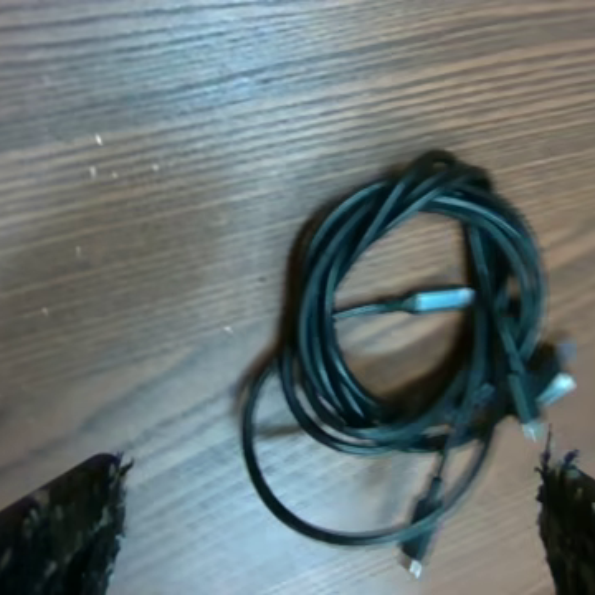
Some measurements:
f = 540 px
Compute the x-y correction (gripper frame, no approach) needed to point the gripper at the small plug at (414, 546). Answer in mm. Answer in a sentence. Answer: The sideways and vertical offset from the gripper's axis to the small plug at (414, 546) is 36 millimetres to the right and 149 millimetres down.
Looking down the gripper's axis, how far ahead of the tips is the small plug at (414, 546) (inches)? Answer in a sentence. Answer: The remaining forward travel before the fingers are even with the small plug at (414, 546) is 4.3 inches.
